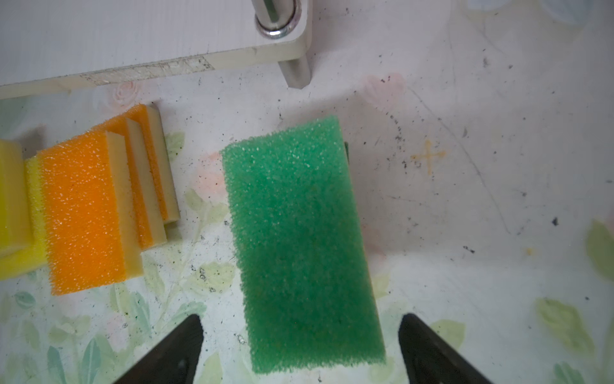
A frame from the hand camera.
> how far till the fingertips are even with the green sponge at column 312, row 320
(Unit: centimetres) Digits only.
1.8
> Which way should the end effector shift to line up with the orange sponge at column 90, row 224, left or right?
left
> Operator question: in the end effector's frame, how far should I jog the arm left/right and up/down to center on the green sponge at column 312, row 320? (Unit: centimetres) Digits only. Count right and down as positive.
(0.8, 2.2)
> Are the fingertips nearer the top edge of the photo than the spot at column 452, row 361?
Yes.
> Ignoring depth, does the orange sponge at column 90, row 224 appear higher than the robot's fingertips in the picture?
Yes.
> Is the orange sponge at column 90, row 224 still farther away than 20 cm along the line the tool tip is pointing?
No.
